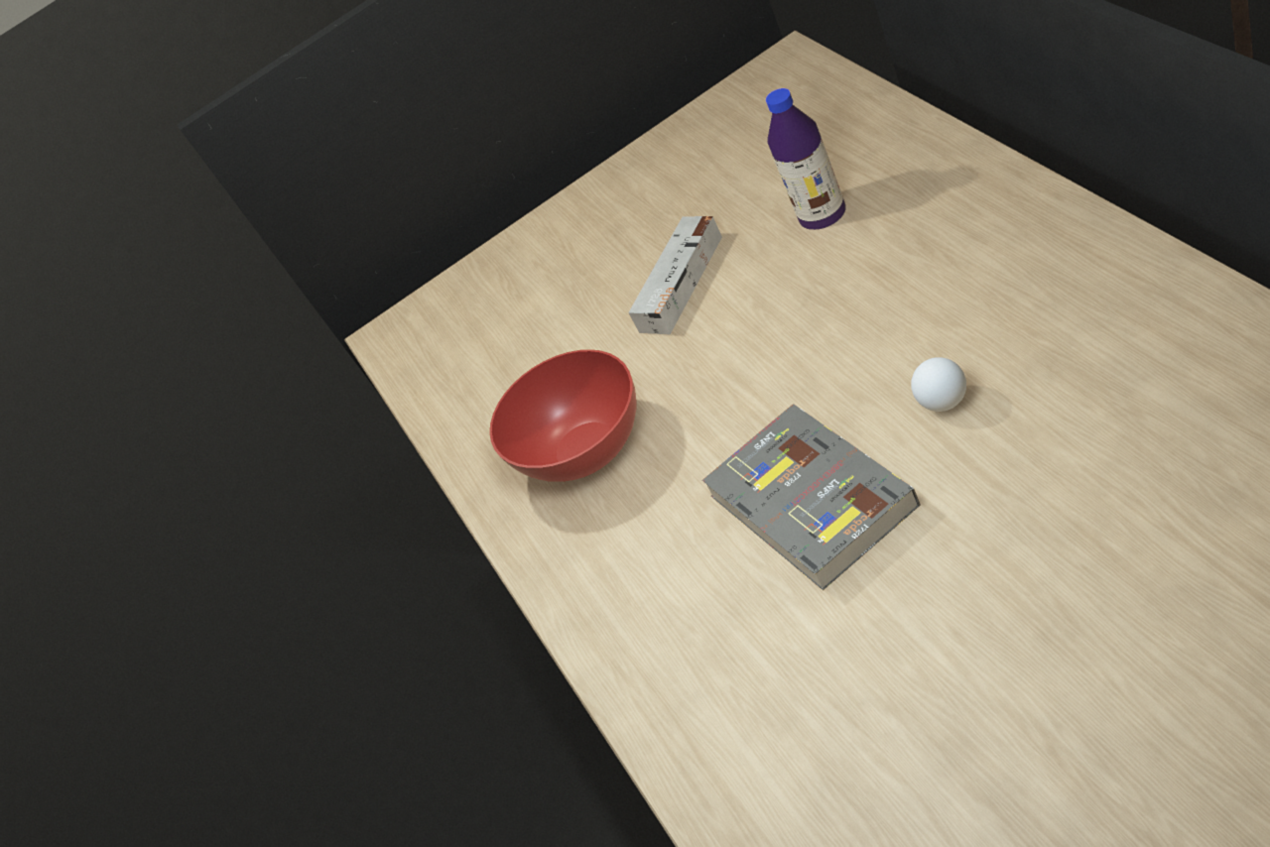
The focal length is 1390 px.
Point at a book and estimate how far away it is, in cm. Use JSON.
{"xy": [811, 495], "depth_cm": 142.4}
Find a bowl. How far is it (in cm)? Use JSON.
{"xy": [566, 416], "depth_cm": 167.6}
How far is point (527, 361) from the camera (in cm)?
179.3
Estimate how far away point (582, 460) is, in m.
1.54
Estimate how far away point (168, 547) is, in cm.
282.3
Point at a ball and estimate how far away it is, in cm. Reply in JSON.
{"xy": [939, 384], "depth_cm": 143.0}
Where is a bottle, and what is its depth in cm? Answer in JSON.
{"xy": [803, 164], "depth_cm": 167.3}
